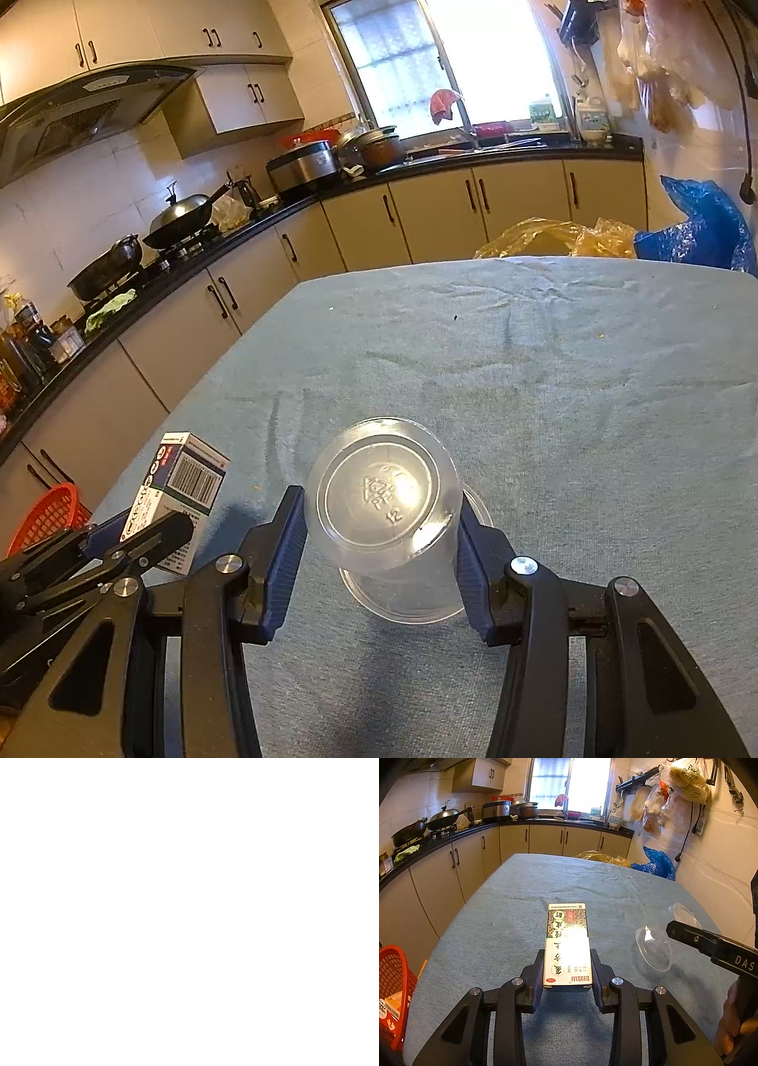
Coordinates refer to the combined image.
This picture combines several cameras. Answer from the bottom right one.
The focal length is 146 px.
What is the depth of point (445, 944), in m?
0.153
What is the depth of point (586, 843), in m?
1.357
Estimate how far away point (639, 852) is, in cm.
111.0
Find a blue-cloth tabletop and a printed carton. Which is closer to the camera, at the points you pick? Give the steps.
Blue-cloth tabletop: pixel (512, 919), depth ≈ 21.6 cm
Printed carton: pixel (567, 945), depth ≈ 11.1 cm
Depths: 11.1 < 21.6
Answer: printed carton
